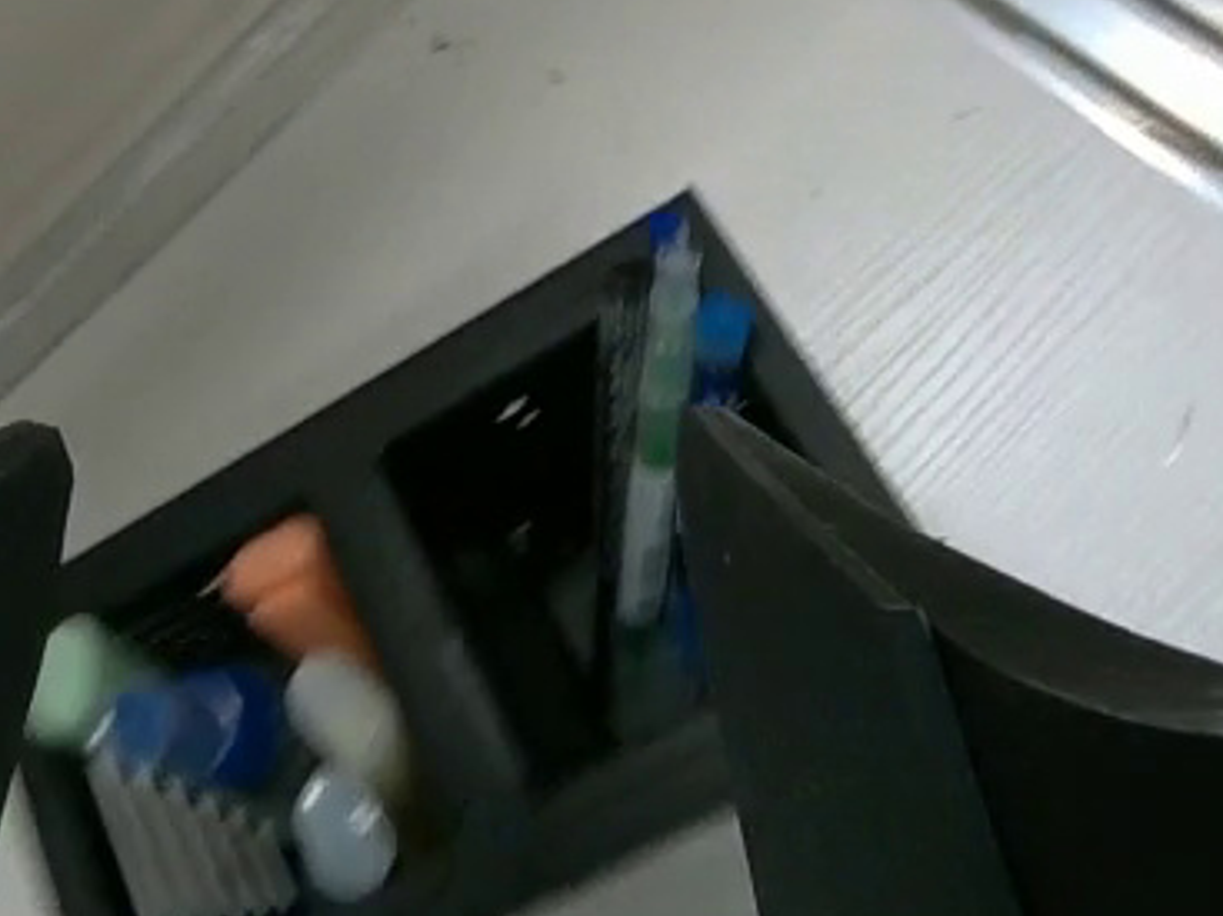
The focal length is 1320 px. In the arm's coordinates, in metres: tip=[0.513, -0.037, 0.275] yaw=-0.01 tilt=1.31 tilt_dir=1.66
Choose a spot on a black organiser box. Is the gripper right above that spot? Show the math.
Black organiser box: pixel (444, 474)
Going straight down, the gripper lands at: (713, 682)
Offset right in the picture ≈ -0.041 m
Offset up in the picture ≈ 0.038 m
Picture right, in the arm's axes = (cos(yaw), sin(yaw)) = (cos(-0.01), sin(-0.01)) = (1.000, -0.010)
Picture up, in the arm's axes = (-sin(yaw), cos(yaw)) = (0.010, 1.000)
Move = offset right × picture right + offset up × picture up = -0.041 × (1.000, -0.010) + 0.038 × (0.010, 1.000) = (-0.041, 0.038) m
New position = tip + move = (0.513, -0.037) + (-0.041, 0.038) = (0.472, 0.001) m
Distance to move = √((-0.041)² + 0.038²) = 0.056 m
Lined up (within 0.02 m)? 0.056 ≥ 0.02, so no
